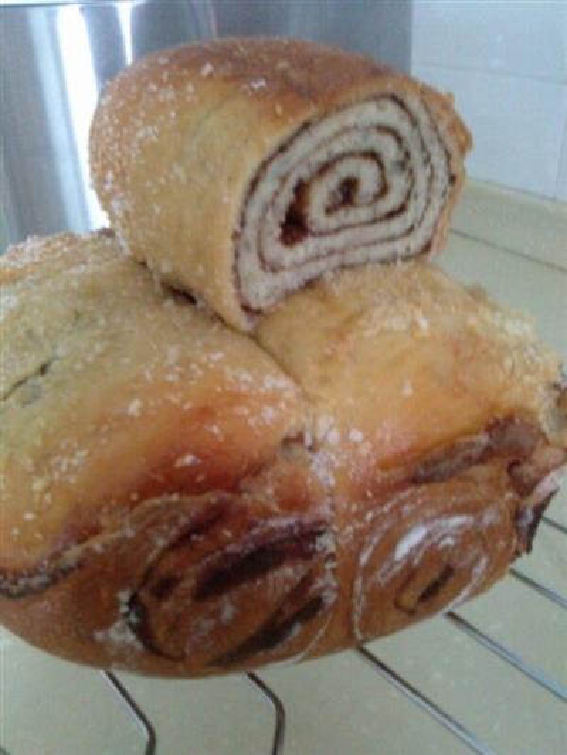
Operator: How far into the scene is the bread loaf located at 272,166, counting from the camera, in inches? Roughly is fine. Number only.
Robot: 17
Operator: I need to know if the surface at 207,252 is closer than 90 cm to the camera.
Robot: yes
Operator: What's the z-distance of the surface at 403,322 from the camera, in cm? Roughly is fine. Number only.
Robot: 46
